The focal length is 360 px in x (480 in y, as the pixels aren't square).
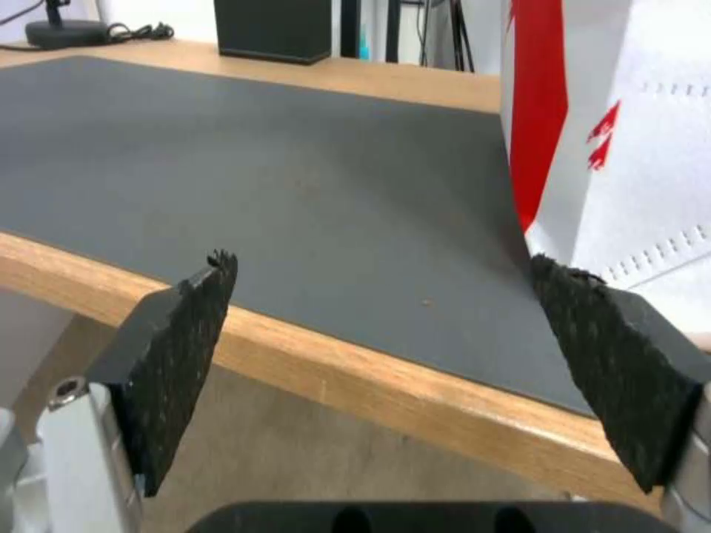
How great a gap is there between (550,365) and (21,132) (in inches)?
22.10

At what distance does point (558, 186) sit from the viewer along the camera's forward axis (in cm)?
21.0

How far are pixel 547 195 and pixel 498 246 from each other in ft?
0.197

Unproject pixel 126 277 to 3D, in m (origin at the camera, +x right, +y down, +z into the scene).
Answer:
(-0.156, 0.006, 0.242)

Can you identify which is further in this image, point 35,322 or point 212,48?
point 35,322

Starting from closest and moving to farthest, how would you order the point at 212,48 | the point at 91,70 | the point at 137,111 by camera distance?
the point at 137,111 → the point at 91,70 → the point at 212,48

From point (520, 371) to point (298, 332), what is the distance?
0.123 meters

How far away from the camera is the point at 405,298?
23.1 cm

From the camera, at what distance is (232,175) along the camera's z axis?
35.0 centimetres

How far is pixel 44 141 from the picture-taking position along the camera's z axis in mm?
398

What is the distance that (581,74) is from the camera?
0.609ft

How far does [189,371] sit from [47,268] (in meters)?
0.231

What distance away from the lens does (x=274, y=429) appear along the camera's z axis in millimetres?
1069

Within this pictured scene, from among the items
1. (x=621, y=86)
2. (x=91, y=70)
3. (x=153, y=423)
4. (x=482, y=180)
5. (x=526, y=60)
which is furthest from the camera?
(x=91, y=70)

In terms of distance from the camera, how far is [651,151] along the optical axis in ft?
0.576

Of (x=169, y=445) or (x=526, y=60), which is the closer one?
(x=169, y=445)

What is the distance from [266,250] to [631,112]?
22.5cm

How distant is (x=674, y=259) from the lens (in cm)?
19.0

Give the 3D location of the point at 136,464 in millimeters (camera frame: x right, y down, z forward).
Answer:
(-47, 32, 77)

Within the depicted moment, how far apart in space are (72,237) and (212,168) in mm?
127

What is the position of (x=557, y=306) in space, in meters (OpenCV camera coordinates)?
(0.065, 0.010, 0.117)

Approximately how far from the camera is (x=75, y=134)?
1.360 ft

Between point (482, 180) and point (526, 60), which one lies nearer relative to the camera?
point (526, 60)
